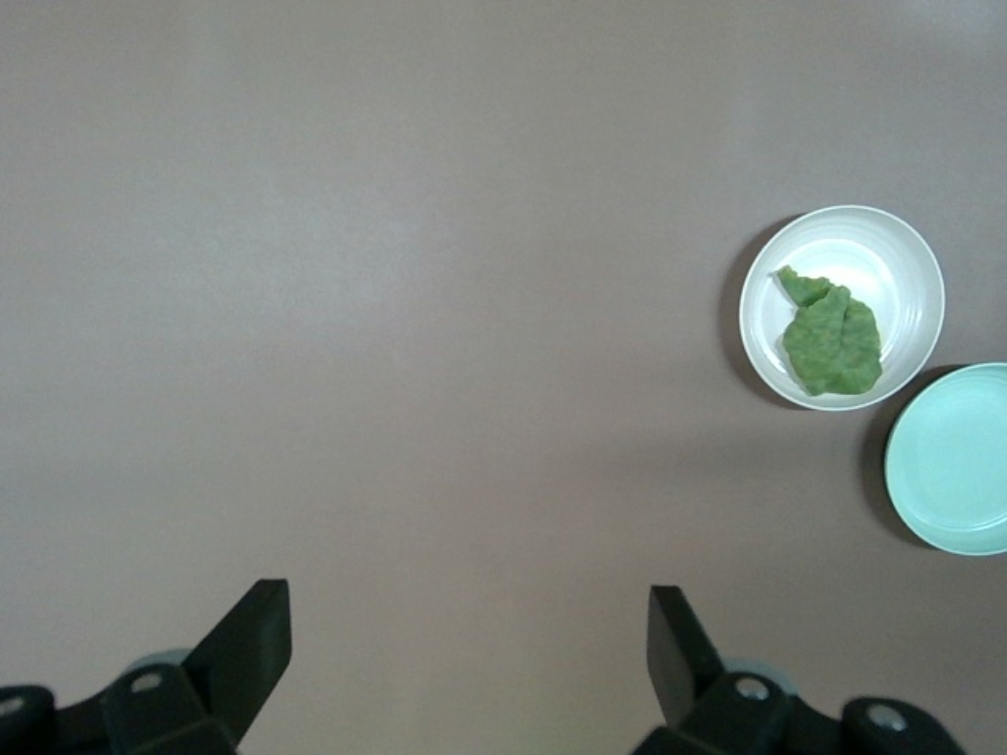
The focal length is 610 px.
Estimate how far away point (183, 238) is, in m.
0.603
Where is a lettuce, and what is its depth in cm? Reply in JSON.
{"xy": [831, 335], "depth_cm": 58.8}
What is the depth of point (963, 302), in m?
0.606
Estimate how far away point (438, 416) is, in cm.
62.6
